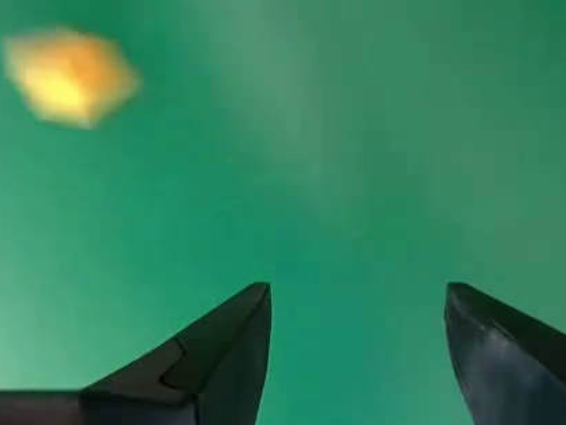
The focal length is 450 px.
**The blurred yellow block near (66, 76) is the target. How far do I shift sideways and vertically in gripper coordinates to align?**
Left by 14.4 cm, up by 5.1 cm.

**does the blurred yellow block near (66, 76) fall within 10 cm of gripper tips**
No.

